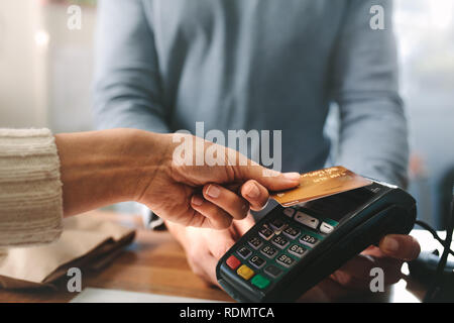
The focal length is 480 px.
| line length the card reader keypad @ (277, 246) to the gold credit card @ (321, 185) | 6 cm |
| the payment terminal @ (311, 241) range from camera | 36 cm |
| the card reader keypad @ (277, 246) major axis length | 8 cm |
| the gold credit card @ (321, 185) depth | 39 cm |
